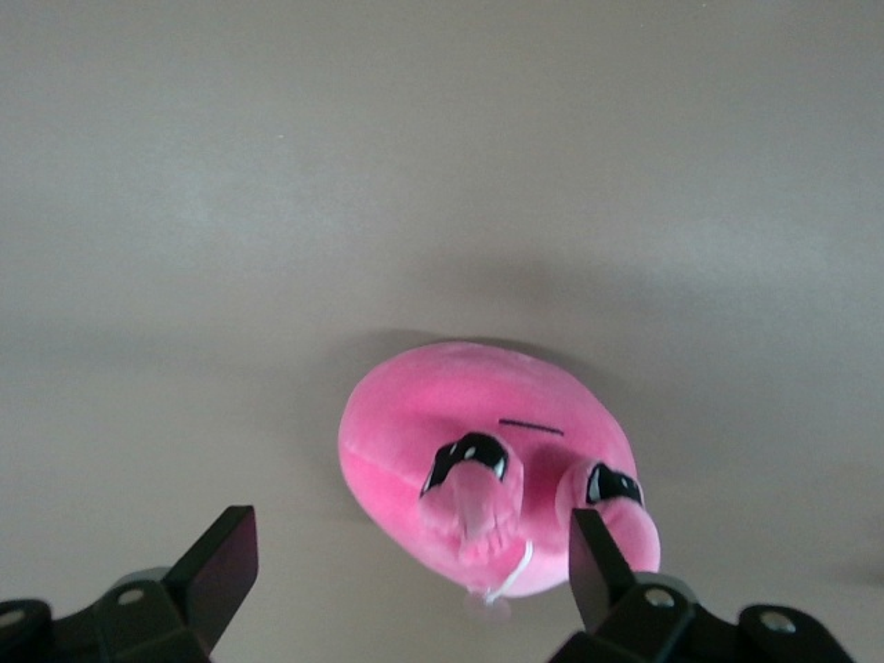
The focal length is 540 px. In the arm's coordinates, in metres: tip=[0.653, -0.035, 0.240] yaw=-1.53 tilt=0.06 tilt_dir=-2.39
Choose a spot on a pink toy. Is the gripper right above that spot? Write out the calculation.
Pink toy: pixel (474, 445)
Going straight down, the gripper lands at: (417, 423)
Gap right in the picture ≈ 0.026 m
Gap up in the picture ≈ 0.002 m
Picture right, in the arm's axes = (cos(yaw), sin(yaw)) = (cos(-1.53), sin(-1.53)) = (0.041, -0.999)
Picture up, in the arm's axes = (-sin(yaw), cos(yaw)) = (0.999, 0.041)
Move = gap right × picture right + gap up × picture up = 0.026 × (0.041, -0.999) + 0.002 × (0.999, 0.041) = (0.003, -0.026) m
Target = tip + move = (0.653, -0.035) + (0.003, -0.026) = (0.656, -0.061) m
Distance to move = √(0.003² + (-0.026)²) = 0.026 m
Lined up (within 0.02 m)? 0.026 ≥ 0.02, so no
